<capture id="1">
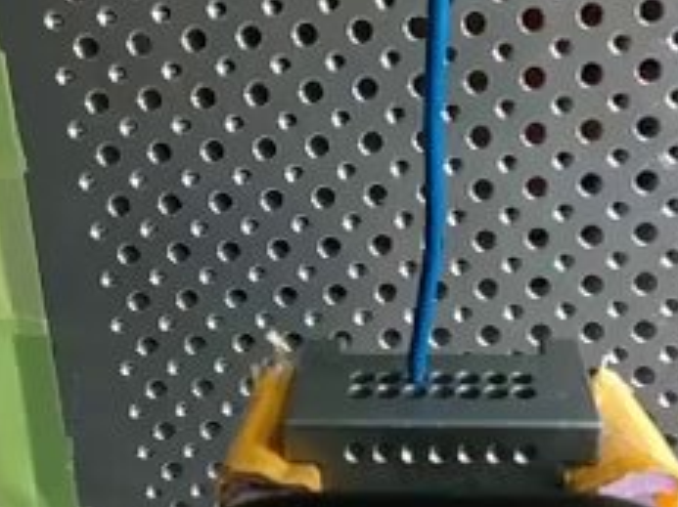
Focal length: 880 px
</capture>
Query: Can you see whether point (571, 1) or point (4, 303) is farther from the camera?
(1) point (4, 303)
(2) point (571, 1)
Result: 1
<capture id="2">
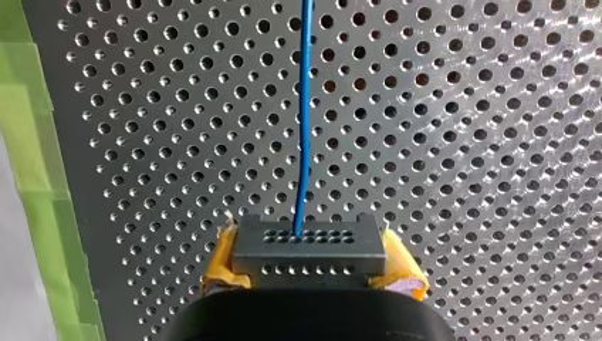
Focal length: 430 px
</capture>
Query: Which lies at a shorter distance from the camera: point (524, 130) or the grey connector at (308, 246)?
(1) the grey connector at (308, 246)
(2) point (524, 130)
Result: 1
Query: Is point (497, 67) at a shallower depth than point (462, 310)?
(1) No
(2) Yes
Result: 2
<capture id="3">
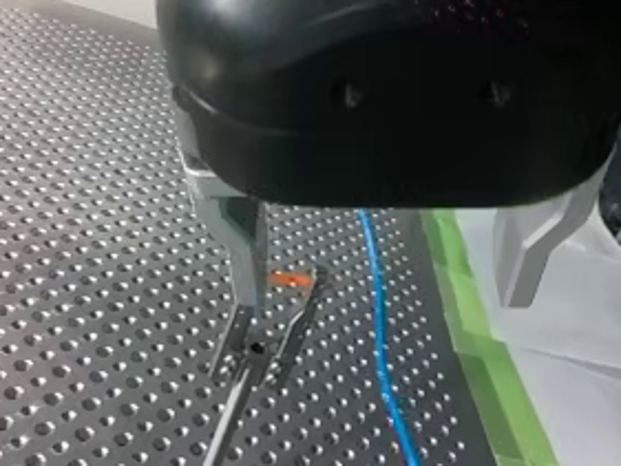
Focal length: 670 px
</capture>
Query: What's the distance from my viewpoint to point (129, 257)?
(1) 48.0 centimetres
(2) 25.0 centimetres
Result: 1
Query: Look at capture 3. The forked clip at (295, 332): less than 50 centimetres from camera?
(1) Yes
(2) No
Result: 1
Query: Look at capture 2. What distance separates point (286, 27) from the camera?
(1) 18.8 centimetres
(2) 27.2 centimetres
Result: 2
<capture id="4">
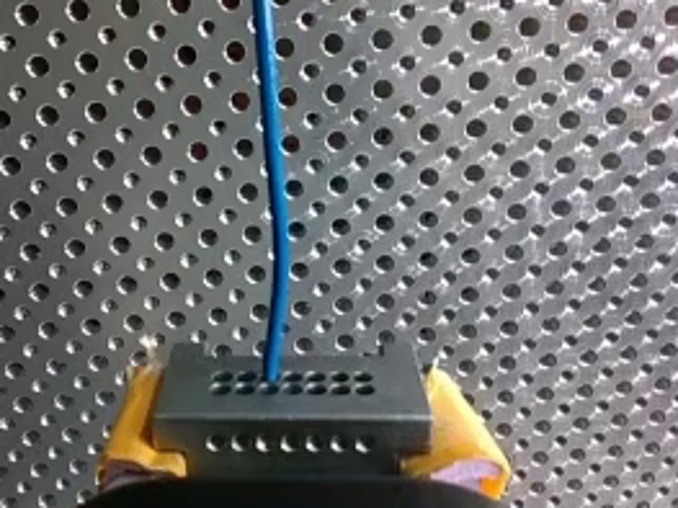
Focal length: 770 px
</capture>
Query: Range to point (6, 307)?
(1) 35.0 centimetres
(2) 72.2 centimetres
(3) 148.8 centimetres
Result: 1
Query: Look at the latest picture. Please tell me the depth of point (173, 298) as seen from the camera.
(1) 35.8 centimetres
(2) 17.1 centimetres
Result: 1
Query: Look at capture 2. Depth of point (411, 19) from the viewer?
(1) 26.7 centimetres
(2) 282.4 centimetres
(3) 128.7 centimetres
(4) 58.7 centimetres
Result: 1
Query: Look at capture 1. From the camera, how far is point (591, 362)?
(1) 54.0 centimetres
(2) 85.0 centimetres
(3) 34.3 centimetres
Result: 3
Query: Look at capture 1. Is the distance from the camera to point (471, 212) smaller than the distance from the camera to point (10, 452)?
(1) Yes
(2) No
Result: 1
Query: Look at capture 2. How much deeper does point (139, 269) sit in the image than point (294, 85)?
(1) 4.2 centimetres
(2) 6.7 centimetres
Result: 2
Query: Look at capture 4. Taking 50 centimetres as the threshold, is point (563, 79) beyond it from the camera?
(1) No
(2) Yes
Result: 1
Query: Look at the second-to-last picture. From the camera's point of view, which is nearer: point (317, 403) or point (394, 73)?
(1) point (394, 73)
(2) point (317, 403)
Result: 1
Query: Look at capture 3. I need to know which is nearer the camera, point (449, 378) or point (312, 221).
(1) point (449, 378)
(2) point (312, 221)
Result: 1
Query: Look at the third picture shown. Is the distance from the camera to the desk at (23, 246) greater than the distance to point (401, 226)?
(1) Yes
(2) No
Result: 2
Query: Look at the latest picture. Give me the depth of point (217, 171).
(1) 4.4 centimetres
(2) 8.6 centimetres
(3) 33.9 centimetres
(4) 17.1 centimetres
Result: 3
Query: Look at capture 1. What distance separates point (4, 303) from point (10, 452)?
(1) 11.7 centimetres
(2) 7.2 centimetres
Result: 2
